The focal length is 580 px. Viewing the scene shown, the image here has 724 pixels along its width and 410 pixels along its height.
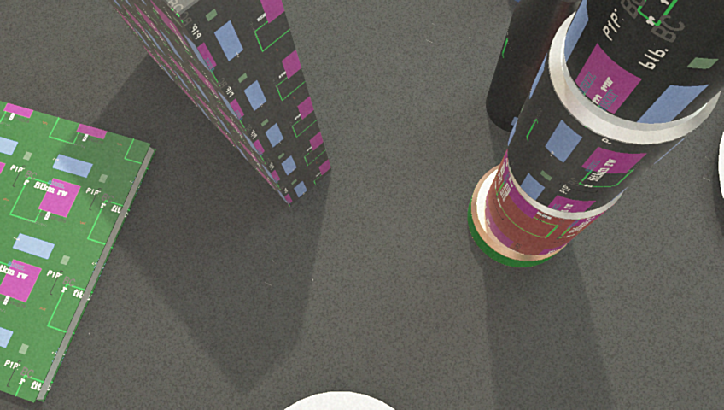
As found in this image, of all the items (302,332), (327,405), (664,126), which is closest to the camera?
(664,126)

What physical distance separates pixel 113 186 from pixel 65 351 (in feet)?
0.472

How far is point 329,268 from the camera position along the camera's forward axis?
0.491 m

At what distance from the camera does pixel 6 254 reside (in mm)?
496

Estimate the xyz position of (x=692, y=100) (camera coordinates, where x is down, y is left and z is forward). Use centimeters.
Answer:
(-4.0, -12.6, 21.9)

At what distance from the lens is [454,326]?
0.471 metres

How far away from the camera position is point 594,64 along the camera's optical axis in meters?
0.225

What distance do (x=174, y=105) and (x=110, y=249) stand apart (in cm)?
14.6

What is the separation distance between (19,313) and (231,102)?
302 millimetres

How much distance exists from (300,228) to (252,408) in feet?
0.499

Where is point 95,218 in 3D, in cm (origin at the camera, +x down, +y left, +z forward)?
(1.2, 23.2, 50.2)

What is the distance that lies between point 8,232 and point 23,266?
0.036 meters

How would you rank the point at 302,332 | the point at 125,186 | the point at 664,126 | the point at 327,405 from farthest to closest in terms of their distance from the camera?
the point at 125,186 > the point at 302,332 > the point at 327,405 > the point at 664,126

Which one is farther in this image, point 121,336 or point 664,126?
point 121,336

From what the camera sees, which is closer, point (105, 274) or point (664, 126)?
point (664, 126)

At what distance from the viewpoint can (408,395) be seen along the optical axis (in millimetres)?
457

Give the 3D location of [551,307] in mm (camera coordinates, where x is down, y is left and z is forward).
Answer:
(84, -155, 471)

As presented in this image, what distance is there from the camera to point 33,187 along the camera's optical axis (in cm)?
51.4

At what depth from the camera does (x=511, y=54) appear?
1.392 ft

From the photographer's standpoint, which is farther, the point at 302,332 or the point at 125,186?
the point at 125,186

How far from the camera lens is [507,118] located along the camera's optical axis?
0.498 meters

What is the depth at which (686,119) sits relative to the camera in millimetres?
242

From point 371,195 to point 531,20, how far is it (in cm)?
19.7
